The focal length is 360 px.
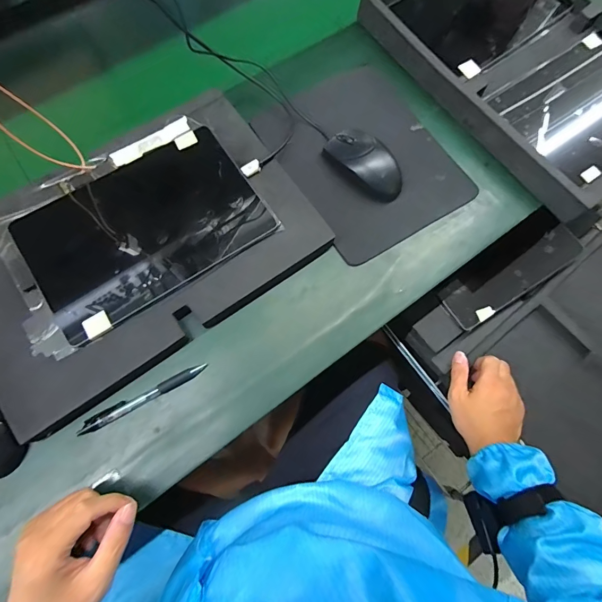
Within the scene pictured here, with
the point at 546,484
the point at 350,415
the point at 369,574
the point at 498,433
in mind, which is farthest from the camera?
the point at 350,415

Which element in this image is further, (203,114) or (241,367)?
(203,114)

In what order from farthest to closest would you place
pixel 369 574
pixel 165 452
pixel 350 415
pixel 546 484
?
1. pixel 350 415
2. pixel 546 484
3. pixel 165 452
4. pixel 369 574

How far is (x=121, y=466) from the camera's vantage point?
0.369 meters

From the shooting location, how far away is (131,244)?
2.203 feet

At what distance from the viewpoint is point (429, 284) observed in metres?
0.436

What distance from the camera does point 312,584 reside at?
0.288 meters

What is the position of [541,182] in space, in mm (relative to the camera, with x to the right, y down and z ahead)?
(308, -152, 468)

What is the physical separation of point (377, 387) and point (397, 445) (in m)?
0.090

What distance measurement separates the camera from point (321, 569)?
295mm

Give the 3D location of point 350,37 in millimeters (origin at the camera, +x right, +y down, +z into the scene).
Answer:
(74, -392, 543)

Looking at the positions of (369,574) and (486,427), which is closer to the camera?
(369,574)

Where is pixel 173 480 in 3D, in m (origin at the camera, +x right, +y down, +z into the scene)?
(-0.129, 0.182, 0.368)

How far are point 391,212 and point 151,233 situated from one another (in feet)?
1.689

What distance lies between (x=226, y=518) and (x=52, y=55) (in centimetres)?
75.4

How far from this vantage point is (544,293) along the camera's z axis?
0.586 meters

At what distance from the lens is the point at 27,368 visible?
36.9 cm

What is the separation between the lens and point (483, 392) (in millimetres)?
497

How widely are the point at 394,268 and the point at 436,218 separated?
9.0 centimetres

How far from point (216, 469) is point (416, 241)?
2.520 ft

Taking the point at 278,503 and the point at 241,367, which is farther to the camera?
the point at 278,503

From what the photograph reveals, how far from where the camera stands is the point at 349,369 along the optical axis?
612 mm

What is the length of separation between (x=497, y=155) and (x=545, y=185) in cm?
7.3
